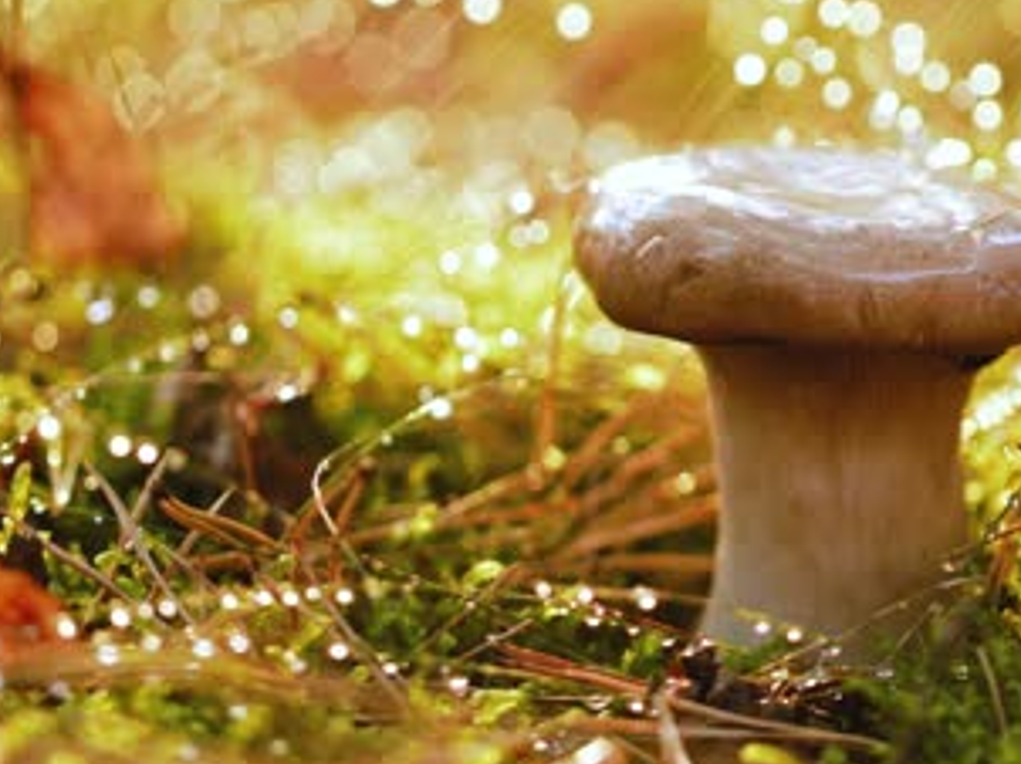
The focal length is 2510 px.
<question>How much jaw opening does the white mushroom stem at (829, 481) require in m? A rough figure will do. Just the number.</question>
<answer>0.04</answer>
